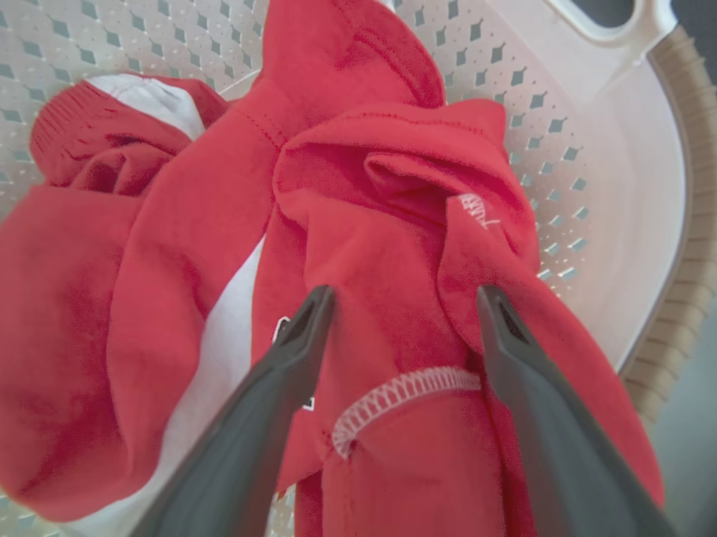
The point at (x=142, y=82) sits 0.177 m from the camera.
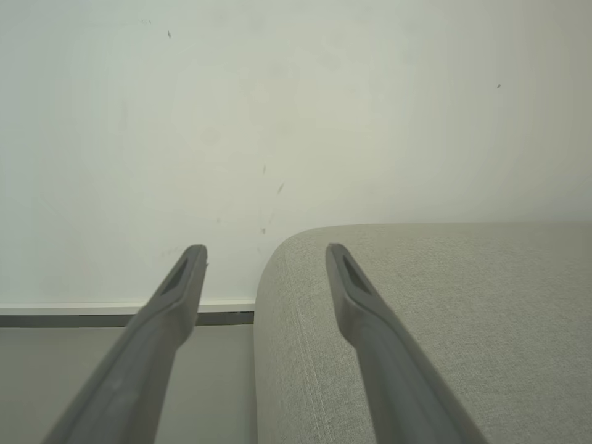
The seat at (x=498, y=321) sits 0.270 m from the camera.
